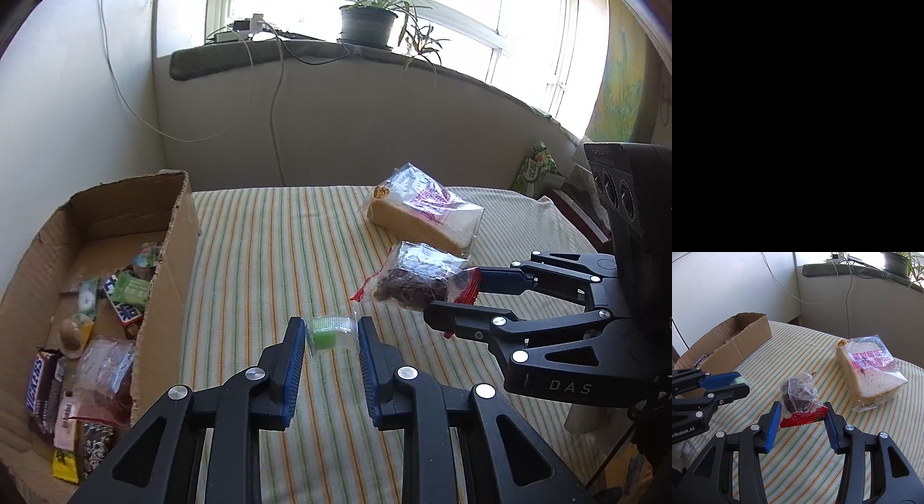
- Give me the depth of the dark snack bag at column 800, row 401.
- about 11.4 cm
- the depth at the bread at column 869, row 376?
- about 13.6 cm
- The point at column 766, row 394 is it farther from camera than the point at column 855, row 385? Answer yes or no.
- yes
- I'd like to know which is nearer the camera: the point at column 829, row 418 or the point at column 844, row 333.
- the point at column 829, row 418
